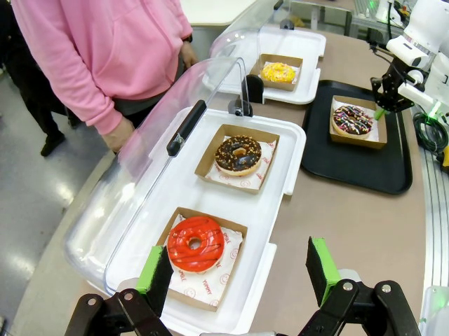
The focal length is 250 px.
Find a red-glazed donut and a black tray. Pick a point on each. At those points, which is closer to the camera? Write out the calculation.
Red-glazed donut: pixel (200, 227), depth ≈ 40.1 cm
Black tray: pixel (382, 169), depth ≈ 47.3 cm
Comparison: 40.1 < 47.3
Closer: red-glazed donut
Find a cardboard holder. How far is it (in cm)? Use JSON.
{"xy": [226, 129], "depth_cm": 54.3}
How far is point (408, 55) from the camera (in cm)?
33.9
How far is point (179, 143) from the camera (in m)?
0.288
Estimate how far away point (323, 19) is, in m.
2.596
